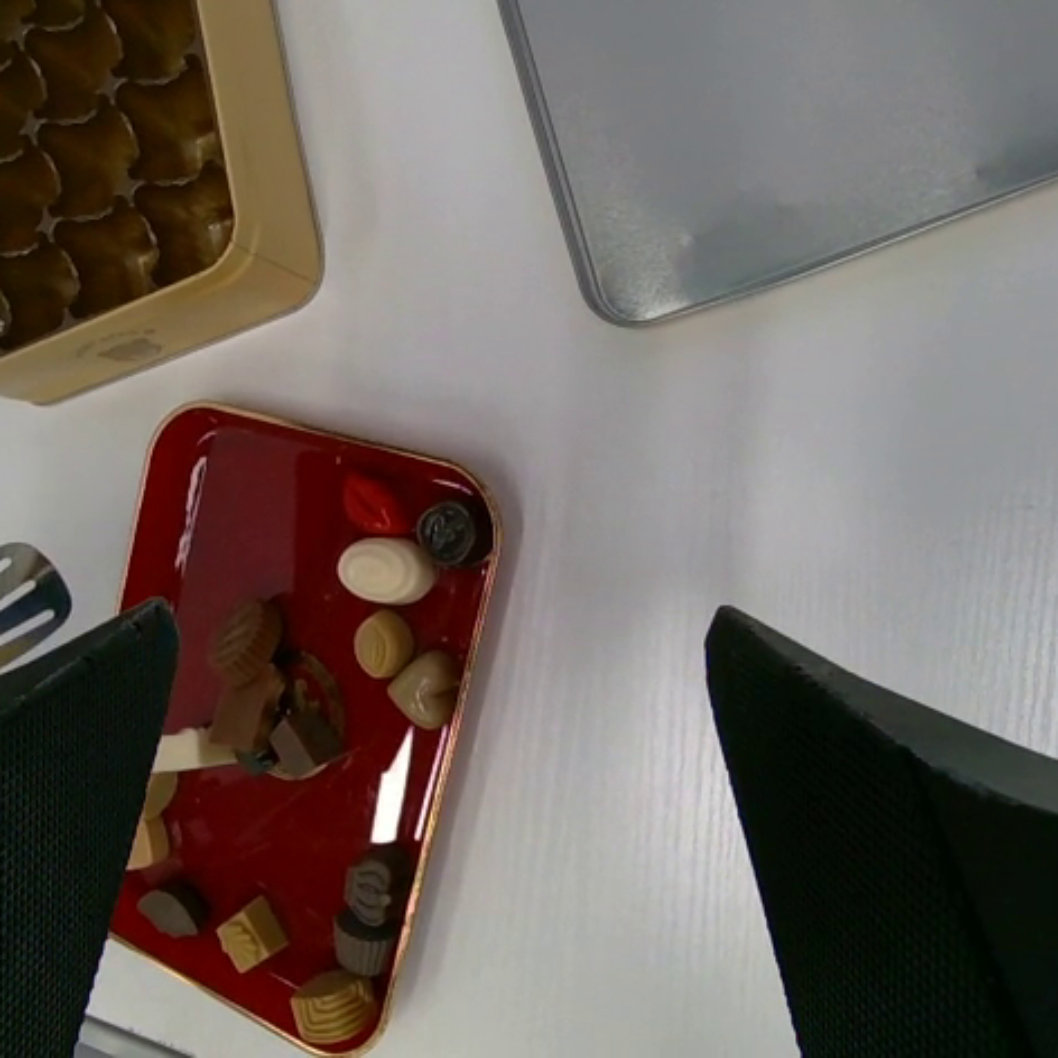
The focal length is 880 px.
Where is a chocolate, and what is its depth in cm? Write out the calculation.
Position in the image: (364, 947)
Edge pixels: (334, 935), (393, 954)
Apparent size = sqrt((393 - 334)^2 + (954 - 935)^2) = 62 px
Physical size ≈ 2.4 cm
Distance = focal length * physical size / apparent size = 880 * 2.4 / 62 = 34.1 cm
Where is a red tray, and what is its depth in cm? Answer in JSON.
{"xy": [238, 518], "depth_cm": 38.0}
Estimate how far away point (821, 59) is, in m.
0.291
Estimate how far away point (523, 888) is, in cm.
33.0
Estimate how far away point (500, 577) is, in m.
0.335
